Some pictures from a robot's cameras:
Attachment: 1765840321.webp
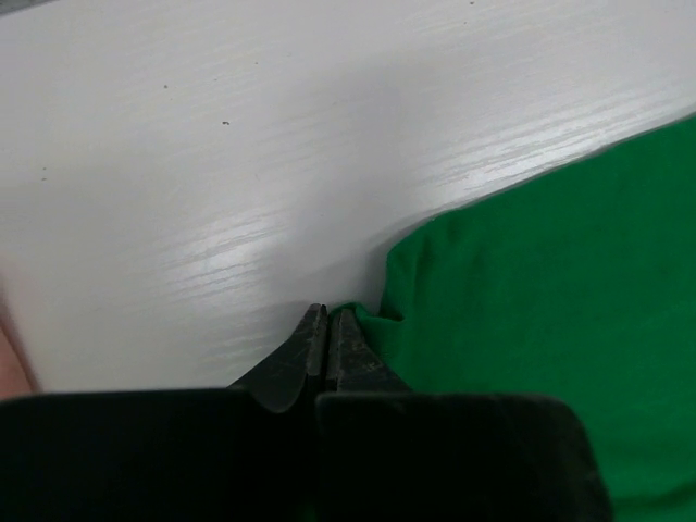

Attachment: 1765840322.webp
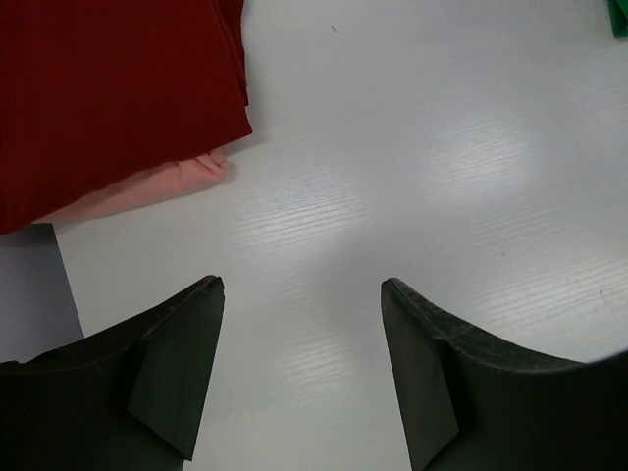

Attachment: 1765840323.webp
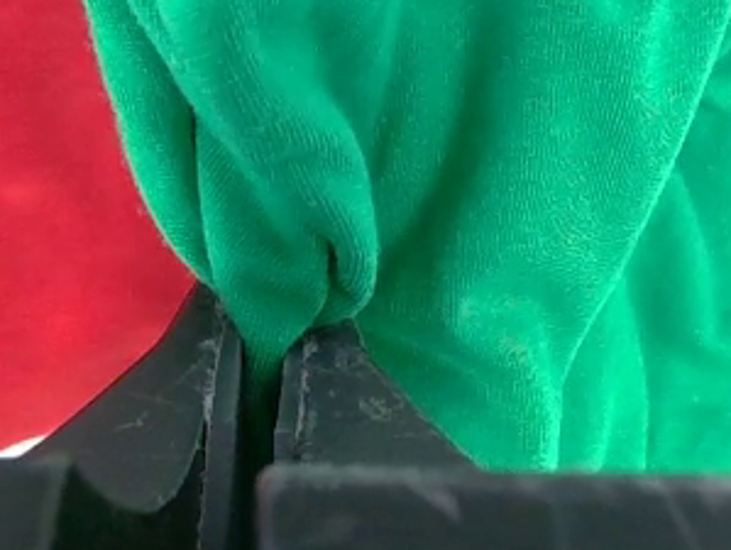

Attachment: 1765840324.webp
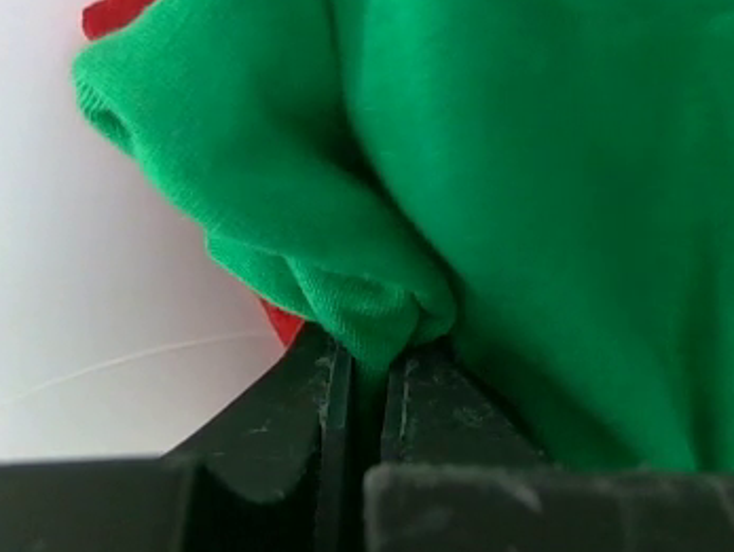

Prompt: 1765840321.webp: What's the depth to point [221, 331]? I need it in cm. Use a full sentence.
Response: From the look of it, point [221, 331] is 15.1 cm from the camera.

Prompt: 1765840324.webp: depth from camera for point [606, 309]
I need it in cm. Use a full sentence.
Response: From the look of it, point [606, 309] is 12.5 cm from the camera.

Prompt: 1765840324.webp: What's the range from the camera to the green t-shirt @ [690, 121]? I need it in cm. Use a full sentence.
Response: The green t-shirt @ [690, 121] lies at roughly 12.6 cm from the camera.

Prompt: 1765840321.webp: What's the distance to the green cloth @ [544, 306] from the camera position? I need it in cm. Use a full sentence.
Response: Seen from the camera, the green cloth @ [544, 306] lies at a depth of 15.1 cm.

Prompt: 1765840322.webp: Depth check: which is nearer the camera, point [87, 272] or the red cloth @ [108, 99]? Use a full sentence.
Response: Of point [87, 272] and the red cloth @ [108, 99], the one in front from the camera's view is the red cloth @ [108, 99].

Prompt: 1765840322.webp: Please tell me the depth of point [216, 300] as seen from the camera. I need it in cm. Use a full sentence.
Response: The depth of point [216, 300] is 14.1 cm.

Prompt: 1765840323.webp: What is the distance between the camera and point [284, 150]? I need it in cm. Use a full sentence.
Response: Point [284, 150] is at a depth of 10.9 cm.

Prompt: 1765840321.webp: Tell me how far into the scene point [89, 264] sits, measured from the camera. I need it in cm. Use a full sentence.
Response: Point [89, 264] sits 14.6 cm from the camera.

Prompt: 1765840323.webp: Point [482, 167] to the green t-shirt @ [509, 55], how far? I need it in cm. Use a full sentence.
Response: The straight-line distance between point [482, 167] and the green t-shirt @ [509, 55] is 1.5 cm.

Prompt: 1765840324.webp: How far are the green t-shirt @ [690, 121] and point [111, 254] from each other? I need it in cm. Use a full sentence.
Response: In the real scene, the green t-shirt @ [690, 121] and point [111, 254] are separated by 13.0 cm, point to point.

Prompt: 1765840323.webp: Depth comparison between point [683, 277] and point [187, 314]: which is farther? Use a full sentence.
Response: Comparing how far point [683, 277] and point [187, 314] are from the camera, the farther is point [683, 277].

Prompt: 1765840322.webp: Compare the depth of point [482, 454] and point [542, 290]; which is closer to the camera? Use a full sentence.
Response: When point [482, 454] and point [542, 290] are compared by distance to the camera, the closer is point [482, 454].

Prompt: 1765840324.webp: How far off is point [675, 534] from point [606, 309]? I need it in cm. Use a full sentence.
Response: In the real scene, point [606, 309] and point [675, 534] are separated by 9.7 cm, point to point.

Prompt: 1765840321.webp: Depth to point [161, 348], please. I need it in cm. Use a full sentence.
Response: The camera's distance to point [161, 348] comes out to 15.1 cm.

